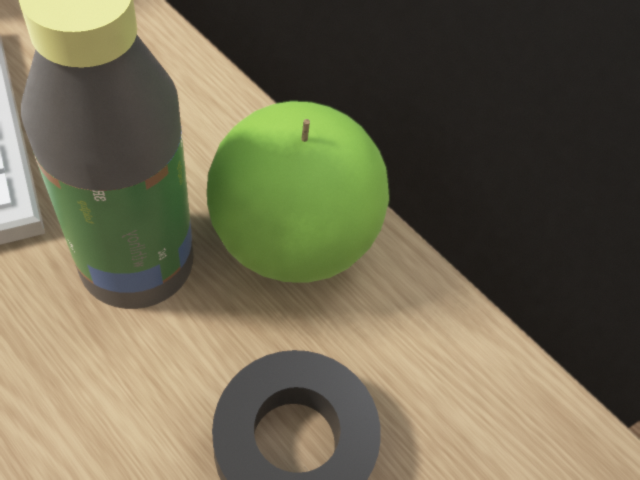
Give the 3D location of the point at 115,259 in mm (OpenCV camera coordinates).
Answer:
(-76, 7, 276)

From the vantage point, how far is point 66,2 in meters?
0.200

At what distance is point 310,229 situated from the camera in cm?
27.5

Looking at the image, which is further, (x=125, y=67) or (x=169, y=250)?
(x=169, y=250)

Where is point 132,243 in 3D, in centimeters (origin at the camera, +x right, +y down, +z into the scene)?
(-6.8, 0.1, 26.9)

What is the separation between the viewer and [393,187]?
39.83 inches

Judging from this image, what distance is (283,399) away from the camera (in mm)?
290

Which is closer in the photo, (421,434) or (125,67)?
(125,67)

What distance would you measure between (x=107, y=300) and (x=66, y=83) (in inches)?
4.73

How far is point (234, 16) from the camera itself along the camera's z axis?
1.083 m

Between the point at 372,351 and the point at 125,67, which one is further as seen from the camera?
the point at 372,351

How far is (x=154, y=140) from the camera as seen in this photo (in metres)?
0.232

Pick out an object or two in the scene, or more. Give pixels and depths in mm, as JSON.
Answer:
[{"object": "bottle", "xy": [109, 149], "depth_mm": 225}]

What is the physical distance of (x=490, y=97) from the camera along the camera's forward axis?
774 millimetres

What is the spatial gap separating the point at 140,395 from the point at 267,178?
10.1 cm

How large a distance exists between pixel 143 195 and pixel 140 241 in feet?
0.088

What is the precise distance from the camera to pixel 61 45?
19.9cm

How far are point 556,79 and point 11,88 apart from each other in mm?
507
